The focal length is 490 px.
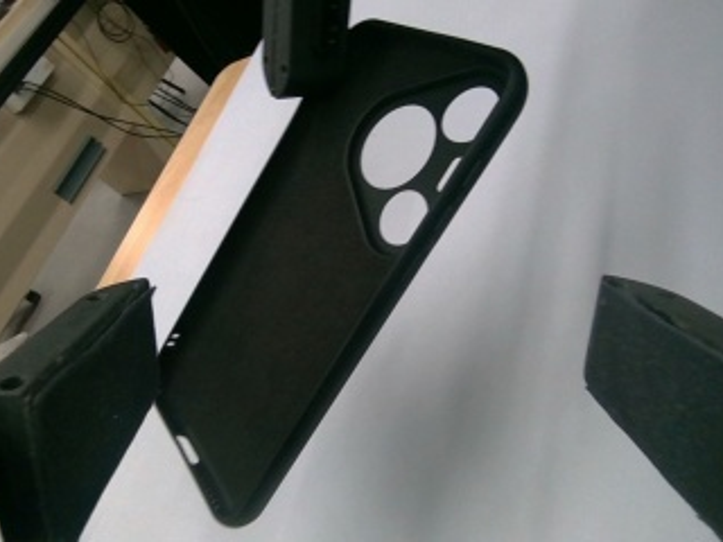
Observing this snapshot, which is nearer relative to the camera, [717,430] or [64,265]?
[717,430]

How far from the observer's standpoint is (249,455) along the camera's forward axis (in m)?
0.15

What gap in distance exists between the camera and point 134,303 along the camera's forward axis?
83 mm

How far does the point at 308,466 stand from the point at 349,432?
2.8 centimetres

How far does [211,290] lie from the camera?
18.8cm

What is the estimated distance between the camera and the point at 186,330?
18.9cm

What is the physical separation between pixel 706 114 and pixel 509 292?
12.8cm

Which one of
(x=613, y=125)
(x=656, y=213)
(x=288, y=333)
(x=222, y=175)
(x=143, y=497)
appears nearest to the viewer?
(x=288, y=333)

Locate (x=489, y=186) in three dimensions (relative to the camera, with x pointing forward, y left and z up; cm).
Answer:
(29.3, -7.4, 5.0)

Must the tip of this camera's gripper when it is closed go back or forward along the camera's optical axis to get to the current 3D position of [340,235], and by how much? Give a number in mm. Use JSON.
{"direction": "forward", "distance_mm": 46}

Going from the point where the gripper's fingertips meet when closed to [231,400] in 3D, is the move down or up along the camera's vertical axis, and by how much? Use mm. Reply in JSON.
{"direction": "down", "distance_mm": 37}

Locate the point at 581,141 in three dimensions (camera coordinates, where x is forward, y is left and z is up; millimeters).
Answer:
(278, -120, 71)

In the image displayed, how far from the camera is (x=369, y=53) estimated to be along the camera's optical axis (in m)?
0.17

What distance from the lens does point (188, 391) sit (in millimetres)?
179

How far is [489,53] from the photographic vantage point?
0.466ft

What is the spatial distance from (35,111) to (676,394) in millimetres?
1601

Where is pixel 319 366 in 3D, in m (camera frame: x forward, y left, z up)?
(0.147, 0.013, -0.029)

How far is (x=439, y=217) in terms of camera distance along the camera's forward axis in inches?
5.34

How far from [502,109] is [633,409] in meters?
0.08

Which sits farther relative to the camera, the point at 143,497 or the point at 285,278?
the point at 143,497

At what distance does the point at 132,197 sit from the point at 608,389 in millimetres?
2159

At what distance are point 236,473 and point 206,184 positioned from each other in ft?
1.19

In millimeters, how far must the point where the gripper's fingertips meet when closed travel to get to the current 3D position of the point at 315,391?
42

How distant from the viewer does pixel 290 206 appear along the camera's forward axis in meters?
0.18

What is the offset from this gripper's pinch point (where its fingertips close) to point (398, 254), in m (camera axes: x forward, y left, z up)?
(0.031, -0.011, 0.012)

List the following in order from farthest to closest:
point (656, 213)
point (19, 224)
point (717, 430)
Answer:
point (19, 224), point (656, 213), point (717, 430)

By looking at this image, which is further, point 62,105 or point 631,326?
point 62,105
